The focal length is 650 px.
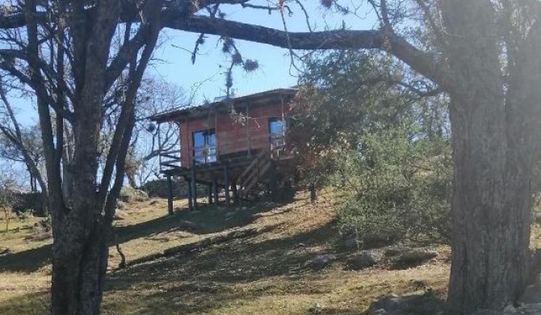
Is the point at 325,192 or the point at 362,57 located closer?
the point at 362,57

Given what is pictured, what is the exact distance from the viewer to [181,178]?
41.2m

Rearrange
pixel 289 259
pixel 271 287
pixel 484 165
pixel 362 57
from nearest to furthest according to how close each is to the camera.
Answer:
pixel 484 165
pixel 362 57
pixel 271 287
pixel 289 259

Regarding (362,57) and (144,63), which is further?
(362,57)

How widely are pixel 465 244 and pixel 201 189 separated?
35606 millimetres

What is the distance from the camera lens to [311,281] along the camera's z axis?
13.0 m

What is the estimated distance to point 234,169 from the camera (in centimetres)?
3123

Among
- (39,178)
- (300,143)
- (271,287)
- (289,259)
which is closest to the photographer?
(271,287)

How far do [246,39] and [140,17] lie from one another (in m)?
1.34

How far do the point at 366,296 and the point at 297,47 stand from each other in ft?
14.4

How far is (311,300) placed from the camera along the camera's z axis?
10578 millimetres

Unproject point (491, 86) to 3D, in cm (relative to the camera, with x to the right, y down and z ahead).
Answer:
(257, -83, 755)

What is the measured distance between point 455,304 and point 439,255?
6470 mm

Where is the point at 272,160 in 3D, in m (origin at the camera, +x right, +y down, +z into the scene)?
(0.09, 0.13, 29.48)

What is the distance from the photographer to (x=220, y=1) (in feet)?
26.5

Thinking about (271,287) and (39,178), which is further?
(39,178)

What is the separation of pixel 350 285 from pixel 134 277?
7.48 metres

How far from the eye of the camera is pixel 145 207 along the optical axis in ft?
128

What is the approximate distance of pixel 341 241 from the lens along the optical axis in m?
17.9

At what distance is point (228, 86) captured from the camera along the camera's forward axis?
28.2 feet

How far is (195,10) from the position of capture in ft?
25.9

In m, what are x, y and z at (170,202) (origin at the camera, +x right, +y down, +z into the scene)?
(-5.10, 2.29, 33.16)

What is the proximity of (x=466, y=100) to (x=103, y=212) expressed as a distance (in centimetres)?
429
